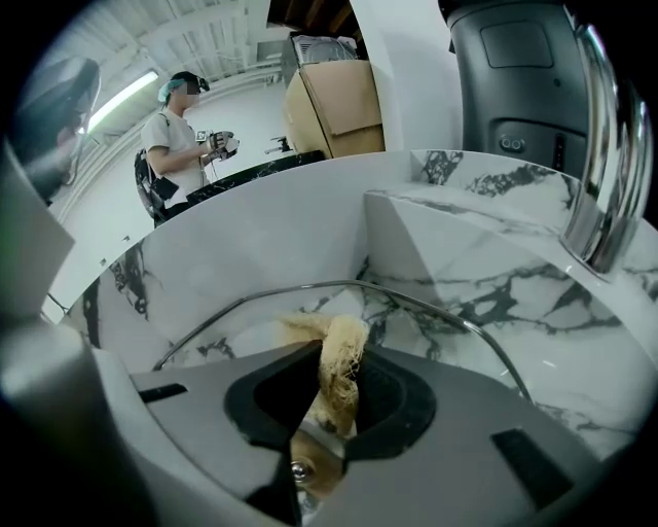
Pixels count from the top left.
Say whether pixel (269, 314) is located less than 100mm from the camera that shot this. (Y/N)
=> N.
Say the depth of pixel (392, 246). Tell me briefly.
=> Maybe 158mm.
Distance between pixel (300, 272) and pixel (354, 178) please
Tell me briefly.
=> About 121mm, straight-line.
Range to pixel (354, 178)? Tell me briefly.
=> Around 151mm.
